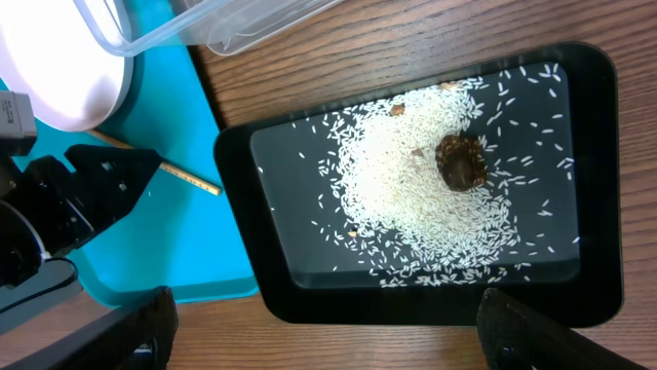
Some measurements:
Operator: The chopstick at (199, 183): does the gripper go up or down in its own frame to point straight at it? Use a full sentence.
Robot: For pointing at the chopstick at (199, 183), the required vertical shift in the gripper's frame is down.
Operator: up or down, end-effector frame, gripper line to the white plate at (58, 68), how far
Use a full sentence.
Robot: To line the gripper up with the white plate at (58, 68) in its own frame, it must move 38 millimeters up.
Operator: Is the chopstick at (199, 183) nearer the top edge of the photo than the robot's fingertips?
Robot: Yes.
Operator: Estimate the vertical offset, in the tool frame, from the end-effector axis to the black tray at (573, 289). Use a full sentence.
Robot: The up/down move of the end effector in its own frame that lines it up with the black tray at (573, 289) is 104 millimeters down.
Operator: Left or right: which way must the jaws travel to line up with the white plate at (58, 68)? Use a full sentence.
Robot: With respect to the fingers, the white plate at (58, 68) is located on the left.
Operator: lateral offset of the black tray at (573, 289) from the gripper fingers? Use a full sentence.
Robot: The TCP must translate sideways to align with the black tray at (573, 289), by 185 millimeters right.
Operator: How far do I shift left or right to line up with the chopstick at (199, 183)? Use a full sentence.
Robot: Taken left-right from the claw, the chopstick at (199, 183) is located 128 millimeters left.
